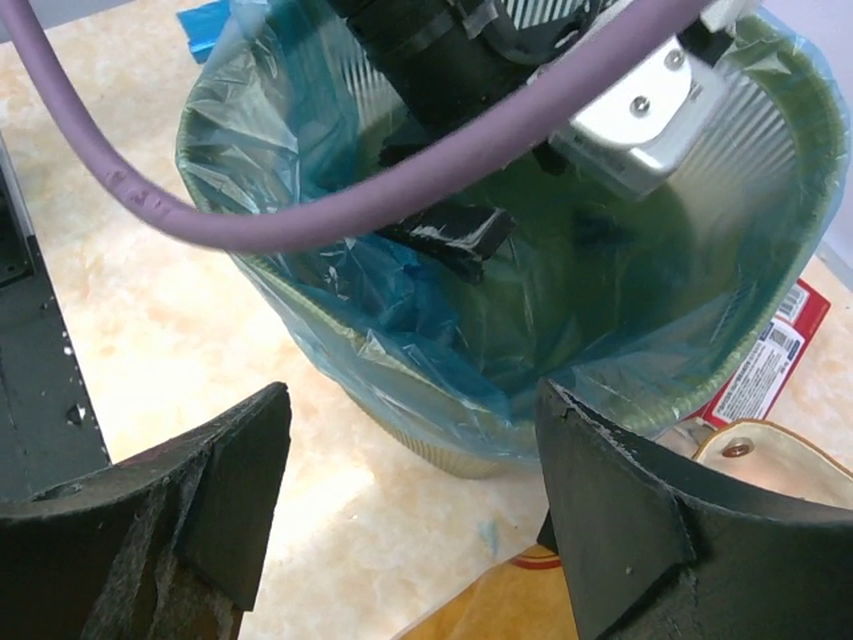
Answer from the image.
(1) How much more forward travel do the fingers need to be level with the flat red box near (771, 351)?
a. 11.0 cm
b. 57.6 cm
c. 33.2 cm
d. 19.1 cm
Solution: d
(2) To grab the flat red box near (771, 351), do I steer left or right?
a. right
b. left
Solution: a
